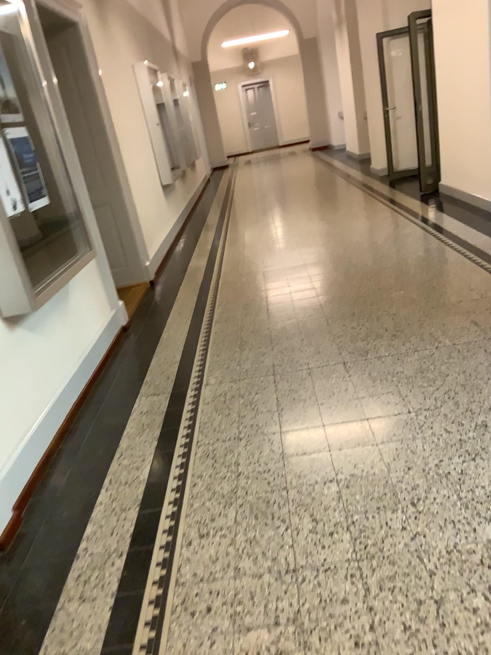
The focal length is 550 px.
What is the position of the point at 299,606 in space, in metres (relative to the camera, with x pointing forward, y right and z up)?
(1.65, 0.16, -0.85)

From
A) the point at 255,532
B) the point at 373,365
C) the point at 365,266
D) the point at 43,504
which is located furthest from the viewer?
the point at 365,266

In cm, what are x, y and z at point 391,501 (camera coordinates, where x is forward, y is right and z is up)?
(199, 53, -64)

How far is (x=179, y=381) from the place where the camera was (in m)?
3.26

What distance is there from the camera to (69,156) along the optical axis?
338 centimetres

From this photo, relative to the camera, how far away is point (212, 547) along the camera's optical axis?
6.35ft

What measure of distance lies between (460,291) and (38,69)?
3.00 m

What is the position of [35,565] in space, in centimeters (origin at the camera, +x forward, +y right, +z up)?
(202, -78, -89)

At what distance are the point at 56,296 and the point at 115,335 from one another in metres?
1.19

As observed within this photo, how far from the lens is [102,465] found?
2.56 meters

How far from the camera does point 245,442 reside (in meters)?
2.52

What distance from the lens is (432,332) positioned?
3.22 metres

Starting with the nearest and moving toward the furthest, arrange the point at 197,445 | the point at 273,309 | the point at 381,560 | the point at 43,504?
the point at 381,560, the point at 43,504, the point at 197,445, the point at 273,309

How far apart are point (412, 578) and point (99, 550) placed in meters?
1.11

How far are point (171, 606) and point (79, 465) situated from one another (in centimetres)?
104

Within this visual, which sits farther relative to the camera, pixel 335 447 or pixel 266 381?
pixel 266 381

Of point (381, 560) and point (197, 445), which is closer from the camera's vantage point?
point (381, 560)

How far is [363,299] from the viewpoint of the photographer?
3.94 meters

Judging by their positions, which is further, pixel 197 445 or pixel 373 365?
pixel 373 365

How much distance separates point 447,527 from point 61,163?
2.84 meters

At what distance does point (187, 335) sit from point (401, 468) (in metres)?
2.15

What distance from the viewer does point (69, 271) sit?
300 cm

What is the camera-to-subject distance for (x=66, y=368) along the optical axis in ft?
10.1
